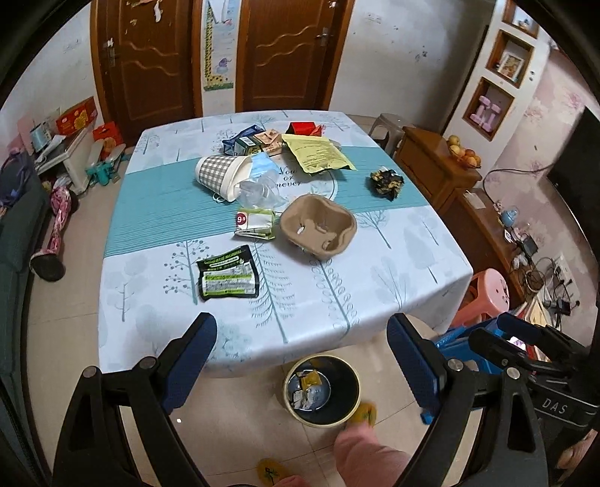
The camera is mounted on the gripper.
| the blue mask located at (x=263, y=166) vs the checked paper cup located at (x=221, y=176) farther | blue mask |
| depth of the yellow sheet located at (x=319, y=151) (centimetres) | 43.3 |
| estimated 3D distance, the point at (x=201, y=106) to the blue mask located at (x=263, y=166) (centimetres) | 176.7 |
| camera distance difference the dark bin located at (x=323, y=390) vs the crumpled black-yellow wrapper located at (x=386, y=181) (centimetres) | 38.0 |
